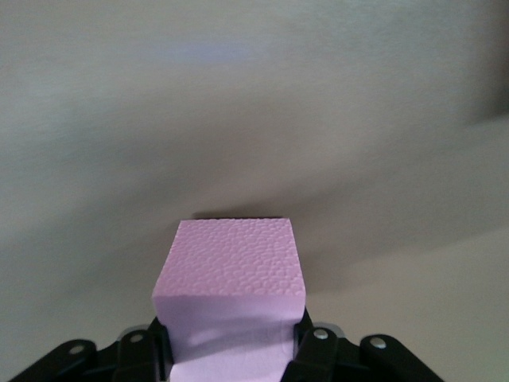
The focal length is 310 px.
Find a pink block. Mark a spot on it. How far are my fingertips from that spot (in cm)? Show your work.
Where the fingertips would meet: pixel (236, 304), depth ≈ 16.4 cm
Pink block: pixel (228, 298), depth ≈ 11.5 cm
Ahead = object depth - fingertip depth = 11.5 - 16.4 = -4.9 cm
Right of the fingertips ≈ 0.1 cm
Down from the fingertips ≈ -2.0 cm
Straight-line distance = sqrt(ahead^2 + right^2 + down^2) = sqrt((-4.9)^2 + 0.1^2 + (-2.0)^2) = 5.3 cm
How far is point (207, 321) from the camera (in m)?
0.119
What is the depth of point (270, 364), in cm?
12.9
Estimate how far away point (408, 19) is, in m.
0.141
